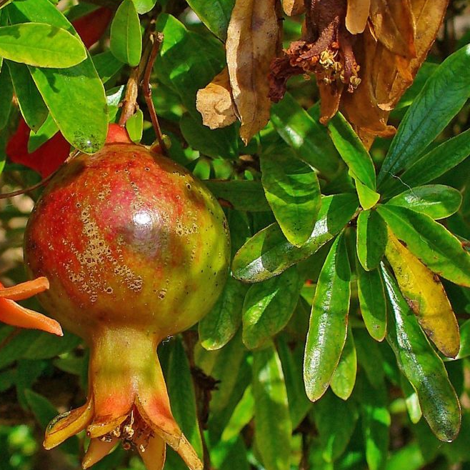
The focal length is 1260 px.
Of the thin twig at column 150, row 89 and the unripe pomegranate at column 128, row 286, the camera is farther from the thin twig.
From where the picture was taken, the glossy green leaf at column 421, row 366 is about 29.6 centimetres away.
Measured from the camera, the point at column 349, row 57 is 28.2 centimetres away.
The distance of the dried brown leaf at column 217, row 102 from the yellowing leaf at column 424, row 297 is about 6.6 centimetres.
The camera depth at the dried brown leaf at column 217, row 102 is 29.0 centimetres.
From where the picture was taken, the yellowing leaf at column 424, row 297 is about 29.1 centimetres away.
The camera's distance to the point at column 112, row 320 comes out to 28.1 centimetres.
